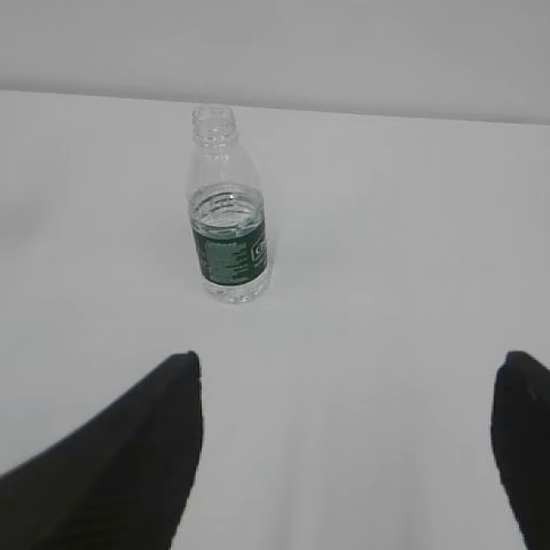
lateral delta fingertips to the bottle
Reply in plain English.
The side offset from the fingertips to the bottle works out to 0.087 meters to the left.
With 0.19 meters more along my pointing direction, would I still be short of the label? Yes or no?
Yes
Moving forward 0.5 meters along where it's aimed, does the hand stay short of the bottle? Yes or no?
No
